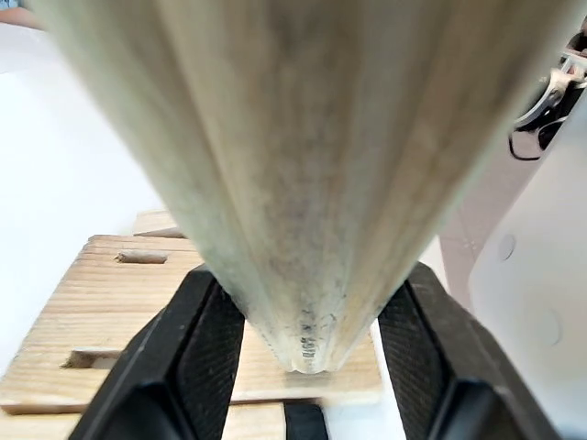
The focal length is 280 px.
Estimate depth: the surface at <206, 346>. Give it in mm. -> Depth: 62 millimetres.
Where along the depth axis is the surface at <492, 346>, counting from the camera in mm? -> It's roughly 56 millimetres from the lens.
How far away does the surface at <309, 329> sit from the point where this was shot in mm? -> The depth is 76 millimetres.
Camera distance of the surface at <419, 303> in mm? -> Its depth is about 63 millimetres.
